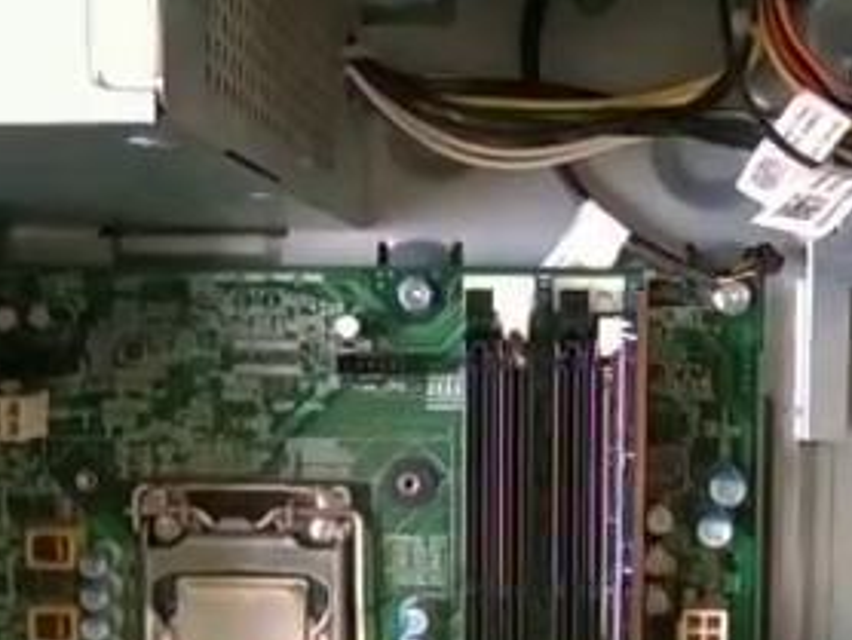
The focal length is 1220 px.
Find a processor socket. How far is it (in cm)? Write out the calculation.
Position in the image: (255, 571)
Endpoints: (145, 627), (360, 627)
Size in pixels = 360 - 145 = 215 px
Real size ≈ 4.9 cm
Distance from the camera = focal length × real size / size in pixels = 1220 × 4.9 / 215 = 27.8 cm
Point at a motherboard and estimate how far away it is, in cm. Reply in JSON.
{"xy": [114, 574], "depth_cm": 28.0}
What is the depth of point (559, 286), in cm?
27.5
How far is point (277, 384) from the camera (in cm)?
27.9
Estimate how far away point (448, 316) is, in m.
0.279
